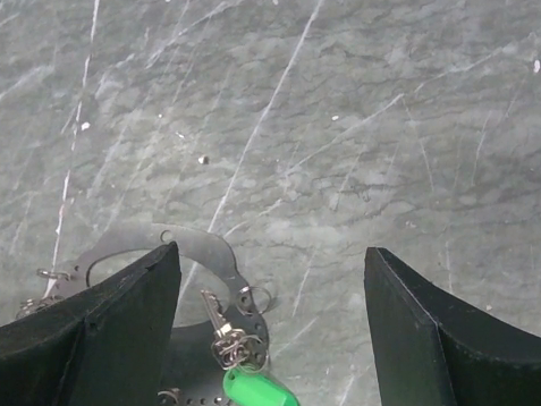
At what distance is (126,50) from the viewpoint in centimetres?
40.0

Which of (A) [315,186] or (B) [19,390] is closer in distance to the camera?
(B) [19,390]

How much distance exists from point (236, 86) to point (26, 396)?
0.32m

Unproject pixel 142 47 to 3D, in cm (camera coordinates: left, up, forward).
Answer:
(10.2, 12.5, 39.5)

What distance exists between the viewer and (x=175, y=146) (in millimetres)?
365

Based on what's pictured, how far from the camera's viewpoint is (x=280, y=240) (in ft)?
1.06

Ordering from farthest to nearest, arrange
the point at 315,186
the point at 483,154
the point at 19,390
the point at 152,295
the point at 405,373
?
1. the point at 315,186
2. the point at 483,154
3. the point at 152,295
4. the point at 405,373
5. the point at 19,390

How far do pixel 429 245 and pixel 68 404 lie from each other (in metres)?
0.25

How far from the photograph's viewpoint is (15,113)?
42.2 centimetres

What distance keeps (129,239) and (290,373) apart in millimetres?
149

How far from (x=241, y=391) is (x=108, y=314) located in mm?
217

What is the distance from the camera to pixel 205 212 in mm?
345

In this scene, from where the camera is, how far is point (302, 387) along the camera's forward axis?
29.8 centimetres

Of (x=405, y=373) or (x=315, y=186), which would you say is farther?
(x=315, y=186)

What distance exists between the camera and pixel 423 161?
1.000 ft

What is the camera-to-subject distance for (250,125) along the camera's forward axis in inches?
13.75

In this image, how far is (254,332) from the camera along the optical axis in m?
0.31

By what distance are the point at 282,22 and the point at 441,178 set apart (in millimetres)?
164

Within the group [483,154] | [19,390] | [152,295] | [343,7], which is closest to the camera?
[19,390]

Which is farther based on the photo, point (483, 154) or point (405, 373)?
point (483, 154)

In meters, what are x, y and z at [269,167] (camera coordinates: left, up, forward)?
(0.000, 0.024, 0.337)

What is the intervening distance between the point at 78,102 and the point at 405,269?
14.05 inches

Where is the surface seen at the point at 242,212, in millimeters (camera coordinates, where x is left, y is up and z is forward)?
(19, -6, 336)
